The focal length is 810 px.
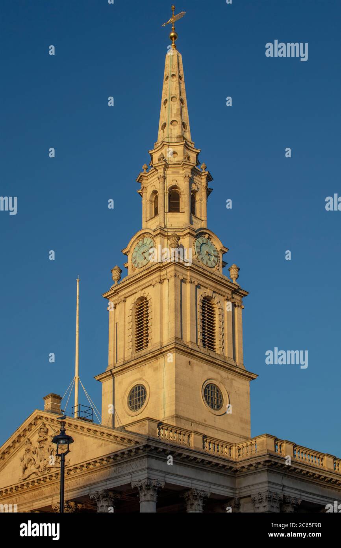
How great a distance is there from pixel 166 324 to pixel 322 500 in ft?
49.8

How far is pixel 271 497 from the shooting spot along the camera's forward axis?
1753 inches

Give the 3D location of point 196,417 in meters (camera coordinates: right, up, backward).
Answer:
(1.65, -9.16, -51.94)

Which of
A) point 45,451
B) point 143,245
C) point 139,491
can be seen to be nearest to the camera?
point 139,491

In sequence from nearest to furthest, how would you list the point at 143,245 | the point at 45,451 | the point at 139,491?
1. the point at 139,491
2. the point at 45,451
3. the point at 143,245

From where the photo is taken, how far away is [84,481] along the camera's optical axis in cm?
4594

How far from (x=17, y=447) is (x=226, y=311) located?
17.5m

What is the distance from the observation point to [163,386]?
172 feet

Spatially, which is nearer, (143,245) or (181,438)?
(181,438)

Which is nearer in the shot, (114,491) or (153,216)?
(114,491)

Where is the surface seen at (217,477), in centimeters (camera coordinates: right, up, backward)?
(263, -1133, -4528)

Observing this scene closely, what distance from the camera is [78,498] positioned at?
152 ft

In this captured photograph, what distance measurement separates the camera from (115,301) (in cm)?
6000

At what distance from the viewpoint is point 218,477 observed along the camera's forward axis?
149 feet

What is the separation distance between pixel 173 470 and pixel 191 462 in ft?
4.29

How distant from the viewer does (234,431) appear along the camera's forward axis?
54.4m

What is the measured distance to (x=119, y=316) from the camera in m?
59.1

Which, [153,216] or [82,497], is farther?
[153,216]

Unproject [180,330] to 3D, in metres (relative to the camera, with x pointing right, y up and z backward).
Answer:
(0.65, -3.76, -54.31)

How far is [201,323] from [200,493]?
589 inches

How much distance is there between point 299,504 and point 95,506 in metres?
12.3

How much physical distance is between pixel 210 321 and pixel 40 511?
17376mm
